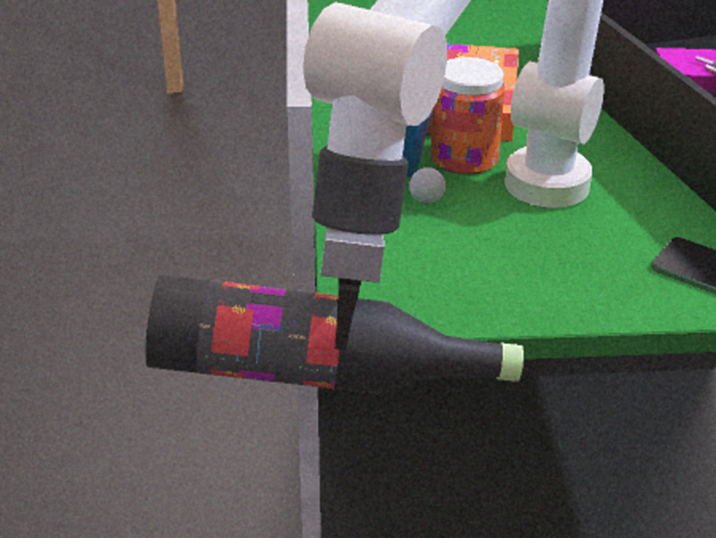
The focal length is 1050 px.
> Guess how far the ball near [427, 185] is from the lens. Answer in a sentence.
Measured from the camera, the ball near [427, 185] is 47.6 inches away.
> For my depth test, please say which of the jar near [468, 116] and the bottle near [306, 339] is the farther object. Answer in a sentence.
Ranking the jar near [468, 116] and the bottle near [306, 339] by depth, the farther comes out as the jar.
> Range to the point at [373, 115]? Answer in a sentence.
Relative to the camera, the point at [373, 115] sits at a depth of 31.1 inches.
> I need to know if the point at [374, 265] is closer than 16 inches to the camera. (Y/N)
N.
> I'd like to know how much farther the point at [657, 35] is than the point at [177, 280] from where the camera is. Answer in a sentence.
The additional distance from the camera to the point at [657, 35], beyond the point at [177, 280], is 30.8 inches.
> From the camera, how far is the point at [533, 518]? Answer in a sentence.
The point at [533, 518] appears at a camera distance of 81.1 inches.
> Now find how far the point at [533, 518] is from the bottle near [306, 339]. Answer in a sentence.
The actual distance between the bottle near [306, 339] and the point at [533, 518] is close to 53.5 inches.
